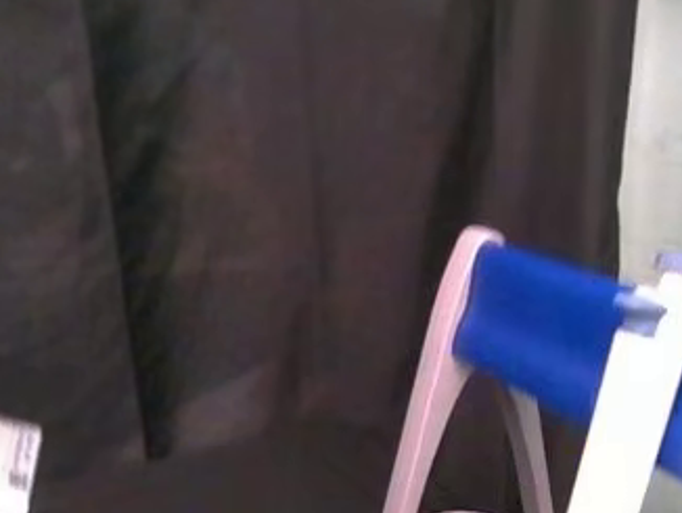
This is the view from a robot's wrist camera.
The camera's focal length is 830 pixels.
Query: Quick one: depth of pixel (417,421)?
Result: Around 498 millimeters.
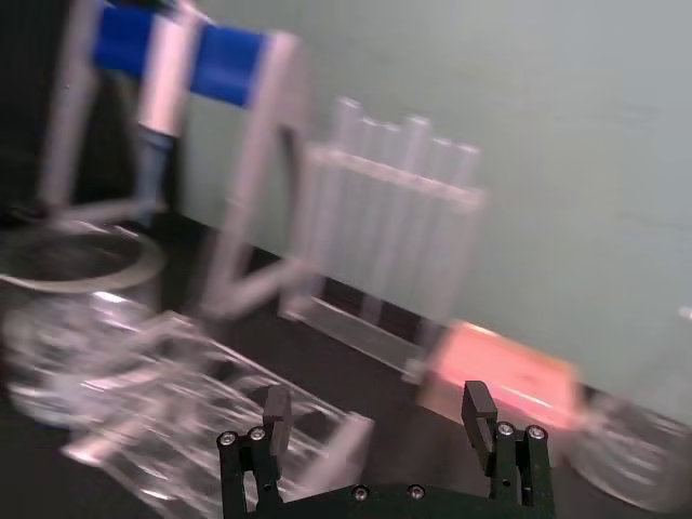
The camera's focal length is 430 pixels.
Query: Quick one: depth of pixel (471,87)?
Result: Around 693 millimeters.
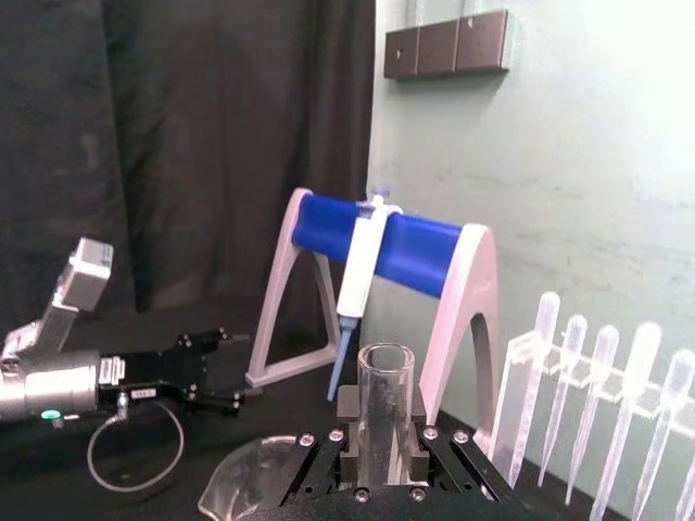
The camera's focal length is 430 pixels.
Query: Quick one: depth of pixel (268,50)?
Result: Around 826 millimeters.
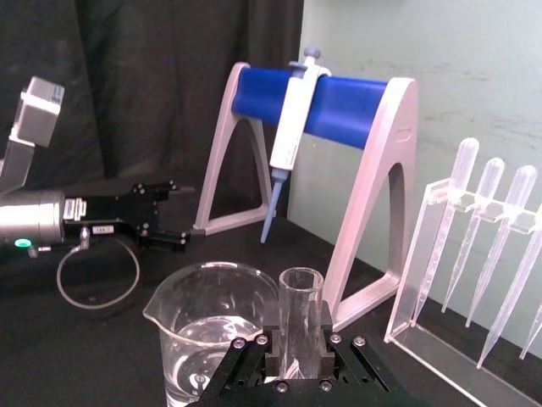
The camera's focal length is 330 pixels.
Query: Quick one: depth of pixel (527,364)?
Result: Around 360 millimeters.
